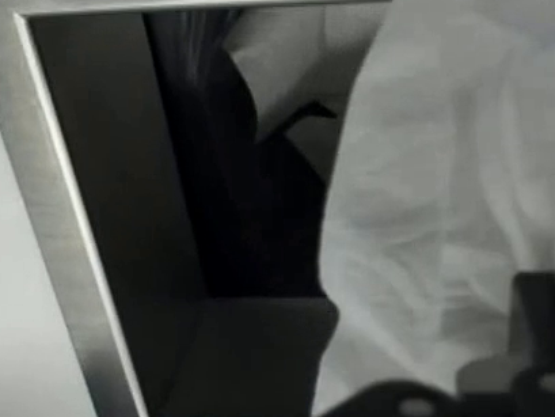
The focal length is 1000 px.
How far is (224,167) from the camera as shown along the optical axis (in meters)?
0.369

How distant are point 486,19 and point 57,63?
15.6 cm

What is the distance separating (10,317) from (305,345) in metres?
0.103

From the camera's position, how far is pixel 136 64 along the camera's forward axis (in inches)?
13.27

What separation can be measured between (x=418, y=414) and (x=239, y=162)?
25.4cm

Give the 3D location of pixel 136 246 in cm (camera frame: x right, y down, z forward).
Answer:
(-4.7, 1.3, 34.5)

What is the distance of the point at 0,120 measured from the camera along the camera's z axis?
29.9 centimetres

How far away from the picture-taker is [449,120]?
6.90 inches

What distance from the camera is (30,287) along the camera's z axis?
13.33 inches

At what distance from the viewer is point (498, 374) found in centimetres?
15.4

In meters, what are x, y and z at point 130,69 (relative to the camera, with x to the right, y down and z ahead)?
(-0.047, -0.045, 0.333)

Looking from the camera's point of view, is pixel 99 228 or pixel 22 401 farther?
pixel 22 401

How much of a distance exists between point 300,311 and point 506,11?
0.739 ft

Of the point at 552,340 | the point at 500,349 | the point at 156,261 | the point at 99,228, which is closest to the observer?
the point at 552,340

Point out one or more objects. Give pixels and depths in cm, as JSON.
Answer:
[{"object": "towel", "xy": [438, 188], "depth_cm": 17.8}]

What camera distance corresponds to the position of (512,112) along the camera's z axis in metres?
0.167

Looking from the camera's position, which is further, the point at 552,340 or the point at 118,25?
the point at 118,25

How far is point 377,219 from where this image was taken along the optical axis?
0.609ft
